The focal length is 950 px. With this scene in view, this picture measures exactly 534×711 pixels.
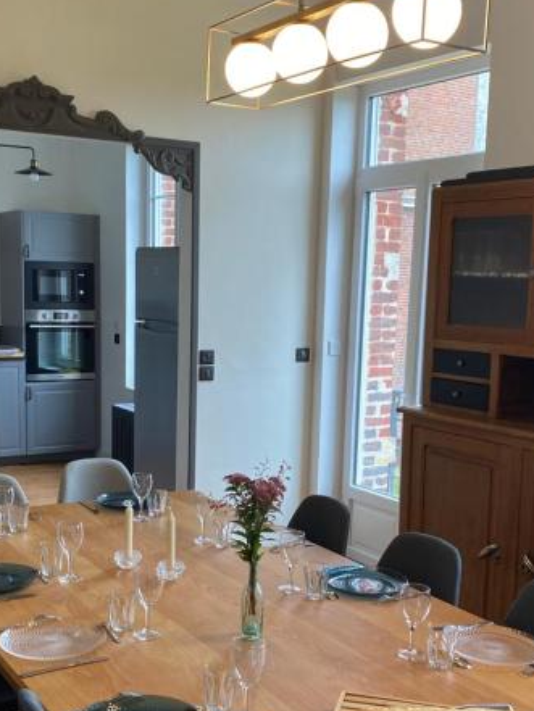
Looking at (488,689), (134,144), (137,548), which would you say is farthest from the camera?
(134,144)

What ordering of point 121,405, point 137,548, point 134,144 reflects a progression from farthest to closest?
point 121,405 > point 134,144 > point 137,548

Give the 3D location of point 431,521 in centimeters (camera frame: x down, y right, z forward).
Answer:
(73, 72, 412)

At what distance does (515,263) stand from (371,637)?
1.99 meters

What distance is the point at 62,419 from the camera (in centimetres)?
806

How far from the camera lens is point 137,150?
16.4 ft

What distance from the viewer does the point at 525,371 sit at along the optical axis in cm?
407

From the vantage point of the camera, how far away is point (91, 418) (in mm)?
8234

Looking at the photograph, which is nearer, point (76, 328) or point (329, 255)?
point (329, 255)

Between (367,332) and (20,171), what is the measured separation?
12.1 ft

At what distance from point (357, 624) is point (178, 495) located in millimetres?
1494

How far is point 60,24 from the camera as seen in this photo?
476 cm

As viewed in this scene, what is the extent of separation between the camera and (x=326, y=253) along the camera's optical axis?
5.60m

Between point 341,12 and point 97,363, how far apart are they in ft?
20.2

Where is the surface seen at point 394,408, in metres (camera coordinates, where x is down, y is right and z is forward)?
(0.31, 0.73, 5.45)

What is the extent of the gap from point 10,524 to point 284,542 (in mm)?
918

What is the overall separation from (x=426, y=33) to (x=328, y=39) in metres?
0.30

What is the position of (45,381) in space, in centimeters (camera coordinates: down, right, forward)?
(22, -187, 796)

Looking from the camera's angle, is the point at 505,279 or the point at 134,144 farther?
the point at 134,144

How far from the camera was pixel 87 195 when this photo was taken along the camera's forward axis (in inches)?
327

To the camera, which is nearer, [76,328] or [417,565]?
[417,565]

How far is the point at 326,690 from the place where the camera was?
2059 mm

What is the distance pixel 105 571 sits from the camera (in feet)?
9.23
